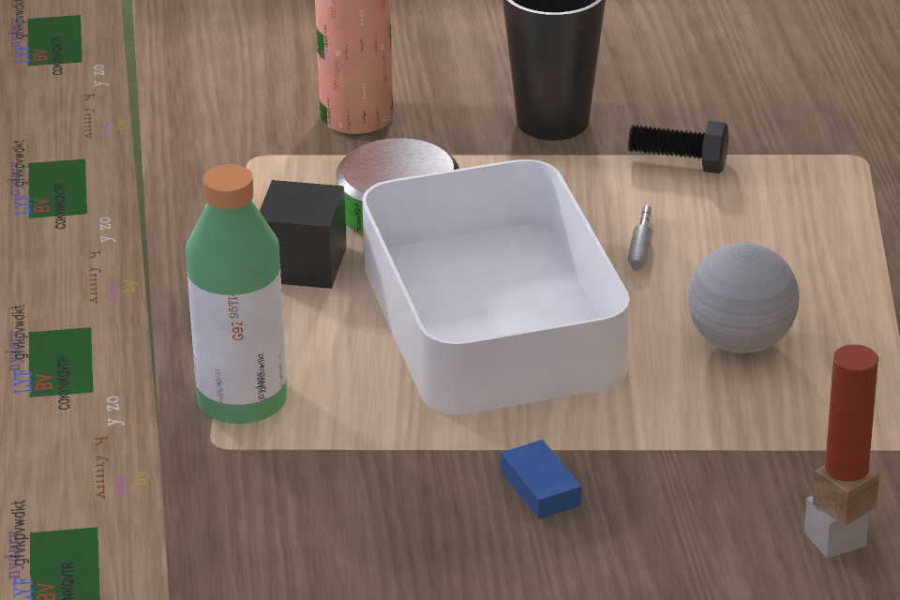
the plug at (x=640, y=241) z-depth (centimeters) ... 203
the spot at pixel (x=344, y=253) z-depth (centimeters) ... 204
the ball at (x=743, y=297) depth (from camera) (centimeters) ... 190
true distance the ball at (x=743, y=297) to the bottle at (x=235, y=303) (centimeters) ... 32
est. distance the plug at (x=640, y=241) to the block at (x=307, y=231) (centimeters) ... 23
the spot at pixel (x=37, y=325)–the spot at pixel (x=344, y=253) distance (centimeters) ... 121
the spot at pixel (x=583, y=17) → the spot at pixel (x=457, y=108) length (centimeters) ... 15
